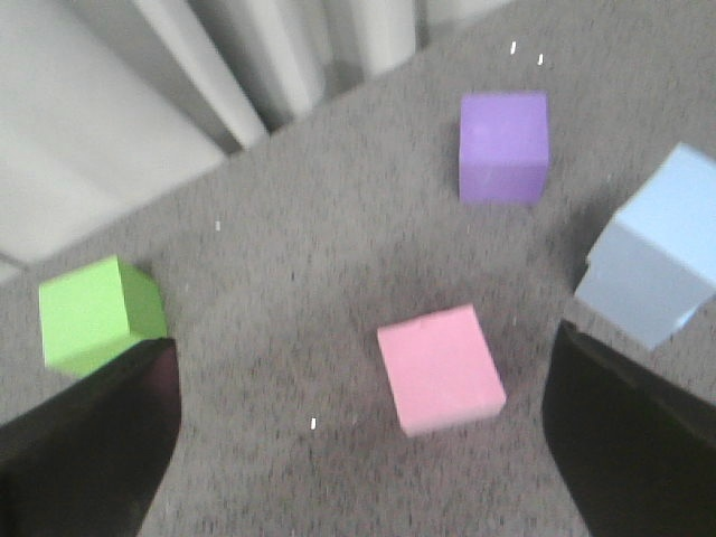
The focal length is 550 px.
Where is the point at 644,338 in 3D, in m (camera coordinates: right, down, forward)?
(0.186, 0.061, 0.359)

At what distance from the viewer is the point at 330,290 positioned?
419 mm

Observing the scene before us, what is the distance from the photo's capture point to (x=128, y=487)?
8.4 centimetres

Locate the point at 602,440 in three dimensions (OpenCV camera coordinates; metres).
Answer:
(0.038, 0.031, 0.086)

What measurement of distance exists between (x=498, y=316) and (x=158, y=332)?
24.8cm

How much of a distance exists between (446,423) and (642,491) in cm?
28.7

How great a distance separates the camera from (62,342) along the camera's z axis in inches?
14.44

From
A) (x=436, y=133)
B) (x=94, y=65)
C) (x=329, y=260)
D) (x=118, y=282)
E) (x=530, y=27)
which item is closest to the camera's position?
(x=94, y=65)

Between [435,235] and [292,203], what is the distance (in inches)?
4.82

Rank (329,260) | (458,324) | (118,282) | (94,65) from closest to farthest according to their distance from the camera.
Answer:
(458,324) < (94,65) < (118,282) < (329,260)

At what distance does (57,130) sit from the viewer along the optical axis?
380mm

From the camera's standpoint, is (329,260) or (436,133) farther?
(436,133)

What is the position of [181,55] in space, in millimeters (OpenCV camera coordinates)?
(-124, -132, 388)

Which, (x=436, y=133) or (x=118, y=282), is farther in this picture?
(x=436, y=133)

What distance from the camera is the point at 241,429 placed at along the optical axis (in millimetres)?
387

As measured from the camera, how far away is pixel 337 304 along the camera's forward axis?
0.41 m

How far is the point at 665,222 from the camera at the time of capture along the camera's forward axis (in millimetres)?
274

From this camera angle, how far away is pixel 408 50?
0.50m

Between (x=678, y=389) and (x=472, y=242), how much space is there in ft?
1.12

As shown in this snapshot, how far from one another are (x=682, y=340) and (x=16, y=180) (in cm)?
47.5

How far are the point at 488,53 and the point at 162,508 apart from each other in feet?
1.45

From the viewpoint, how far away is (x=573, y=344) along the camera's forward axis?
9.5cm

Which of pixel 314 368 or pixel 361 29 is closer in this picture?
pixel 314 368
